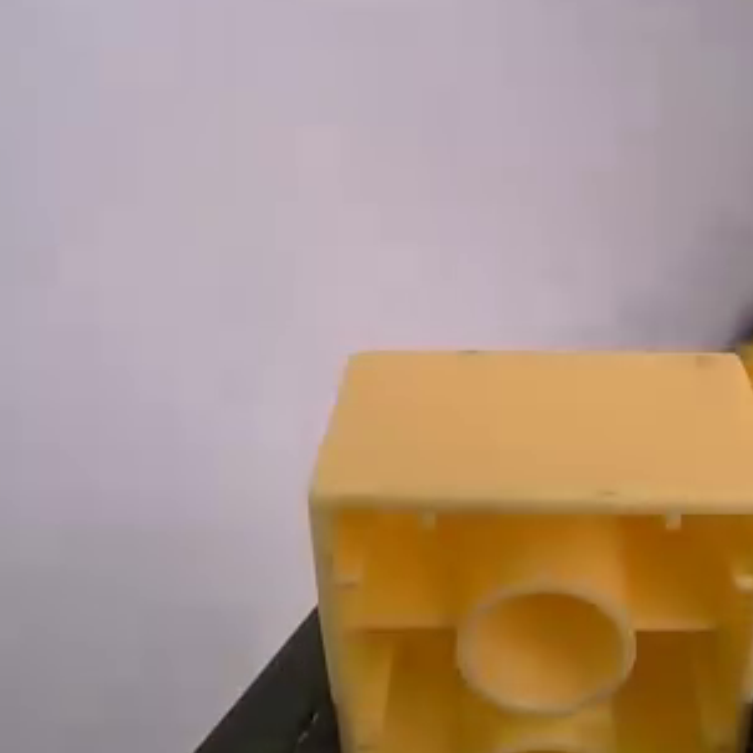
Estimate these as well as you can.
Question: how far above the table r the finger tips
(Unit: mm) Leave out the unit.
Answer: 135

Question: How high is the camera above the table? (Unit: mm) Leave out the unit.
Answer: 231

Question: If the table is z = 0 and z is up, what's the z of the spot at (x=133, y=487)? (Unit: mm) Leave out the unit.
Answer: 0

